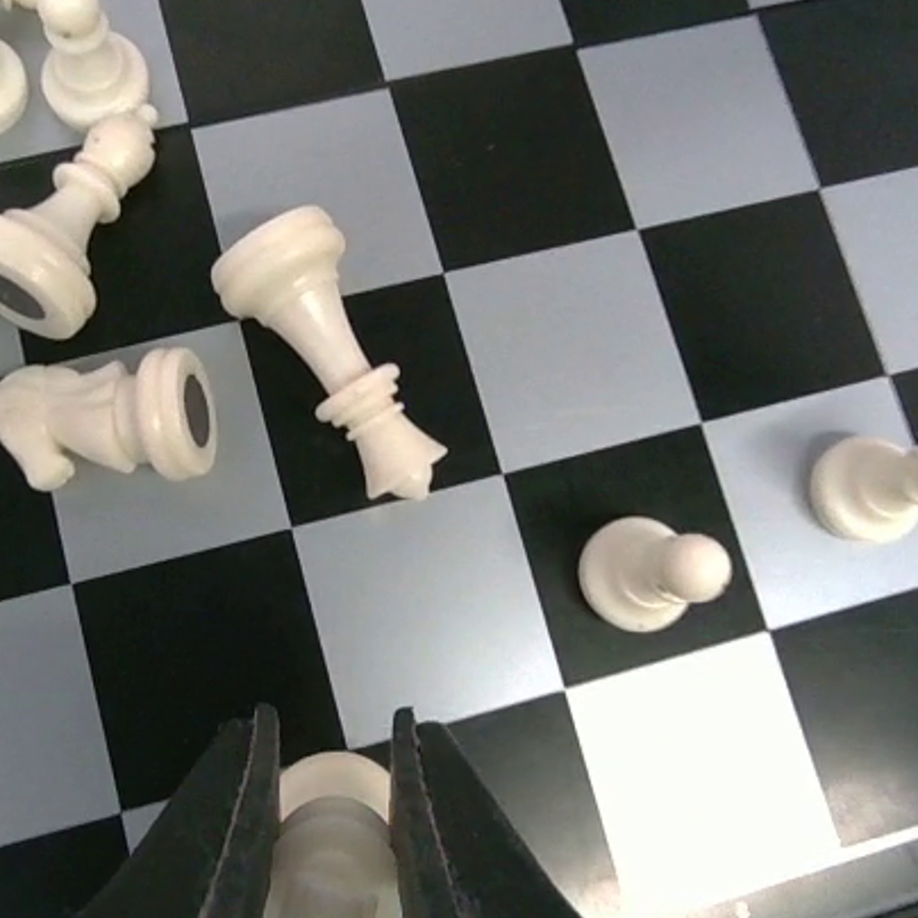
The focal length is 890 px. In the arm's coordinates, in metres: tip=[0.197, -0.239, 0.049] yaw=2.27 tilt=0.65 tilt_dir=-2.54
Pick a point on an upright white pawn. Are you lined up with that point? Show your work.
Upright white pawn: at (335, 878)
Where the gripper would land if lowered straight down: (332, 758)
Gap right in the image ≈ -0.001 m
Gap up in the image ≈ -0.009 m
Image right, in the arm's axes = (cos(yaw), sin(yaw)) = (cos(2.27), sin(2.27)) = (-0.644, 0.765)
Image up, in the arm's axes = (-sin(yaw), cos(yaw)) = (-0.765, -0.644)
Move = gap right * image right + gap up * image up = -0.001 * (-0.644, 0.765) + (-0.009) * (-0.765, -0.644) = (0.008, 0.005) m
New position = tip + move = (0.197, -0.239) + (0.008, 0.005) = (0.205, -0.234) m
Distance to move = sqrt(0.008^2 + 0.005^2) = 0.009 m
Lined up (within 0.02 m)? 0.009 < 0.02, so yes
